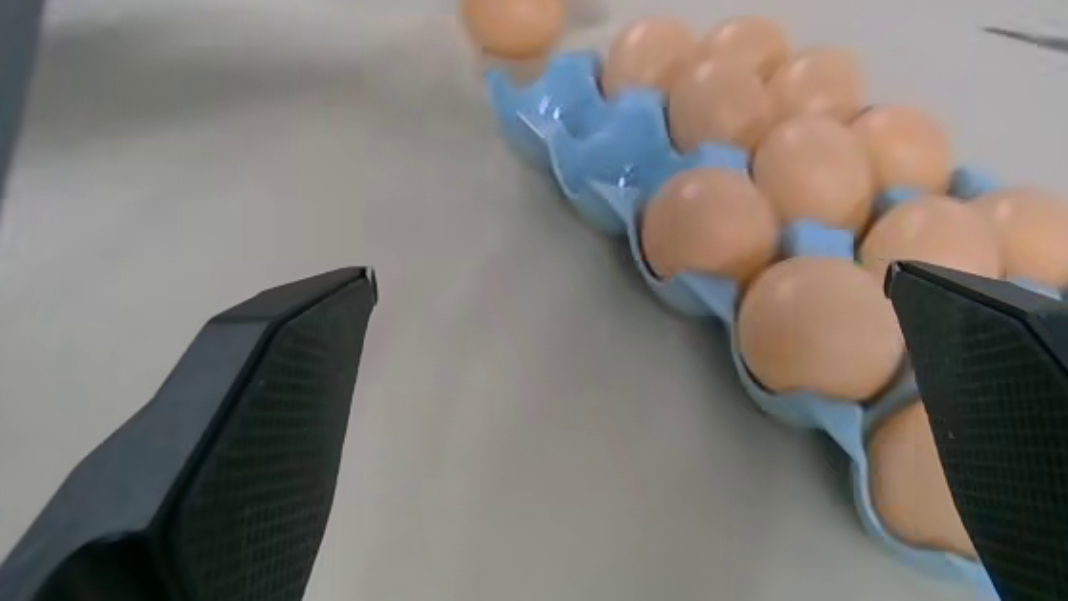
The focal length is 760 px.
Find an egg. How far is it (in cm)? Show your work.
Position in the image: (820, 330)
Opposite edges: (813, 392), (829, 259)
Size in the image = sqrt((829 - 813)^2 + (392 - 259)^2) = 134 px
True size ≈ 3.5 cm
Depth = focal length * true size / size in the image = 760 * 3.5 / 134 = 19.9 cm
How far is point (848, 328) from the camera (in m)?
0.187
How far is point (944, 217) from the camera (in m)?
0.219
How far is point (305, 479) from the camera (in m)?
0.076
